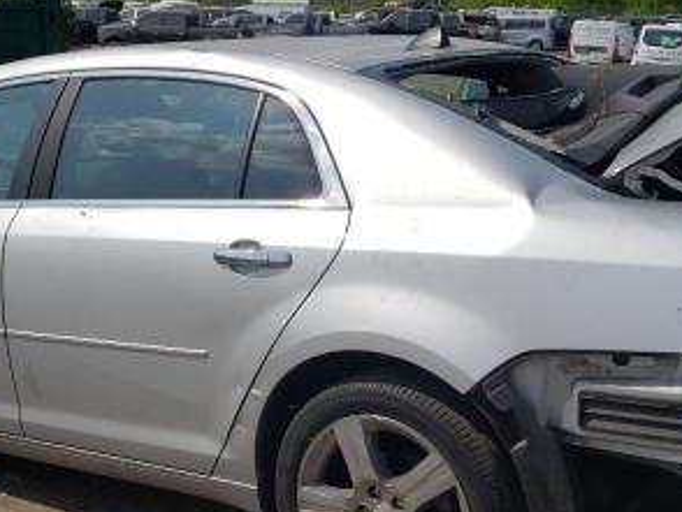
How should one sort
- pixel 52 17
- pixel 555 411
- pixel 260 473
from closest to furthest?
pixel 555 411, pixel 260 473, pixel 52 17

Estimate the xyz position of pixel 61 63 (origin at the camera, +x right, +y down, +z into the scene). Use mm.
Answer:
(-940, -646, 4129)

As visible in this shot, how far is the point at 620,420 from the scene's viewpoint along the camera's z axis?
9.62 feet

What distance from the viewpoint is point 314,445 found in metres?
3.36

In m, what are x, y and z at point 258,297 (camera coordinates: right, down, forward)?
(-0.23, 0.12, 3.40)

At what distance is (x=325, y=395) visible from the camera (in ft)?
10.8

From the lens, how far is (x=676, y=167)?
12.8ft

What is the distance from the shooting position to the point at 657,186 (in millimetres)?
3547

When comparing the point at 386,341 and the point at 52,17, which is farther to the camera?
the point at 52,17

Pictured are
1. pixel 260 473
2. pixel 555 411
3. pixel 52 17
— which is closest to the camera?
pixel 555 411

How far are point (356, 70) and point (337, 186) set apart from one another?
1.37 feet

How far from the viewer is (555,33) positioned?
4318cm

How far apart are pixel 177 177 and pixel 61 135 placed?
1.74 ft

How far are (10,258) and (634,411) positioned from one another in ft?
6.74

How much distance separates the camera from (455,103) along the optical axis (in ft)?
11.8

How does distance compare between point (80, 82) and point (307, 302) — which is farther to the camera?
point (80, 82)

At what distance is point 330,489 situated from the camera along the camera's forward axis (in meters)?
3.37

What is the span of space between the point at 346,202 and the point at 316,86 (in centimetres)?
40

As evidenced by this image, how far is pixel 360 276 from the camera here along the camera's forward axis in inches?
127

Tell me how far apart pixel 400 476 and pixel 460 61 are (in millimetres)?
1461

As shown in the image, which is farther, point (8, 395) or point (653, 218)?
point (8, 395)

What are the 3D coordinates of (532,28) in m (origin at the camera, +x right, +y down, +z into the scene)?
(6.54, -7.77, 42.62)

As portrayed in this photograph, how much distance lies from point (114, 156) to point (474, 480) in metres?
1.59
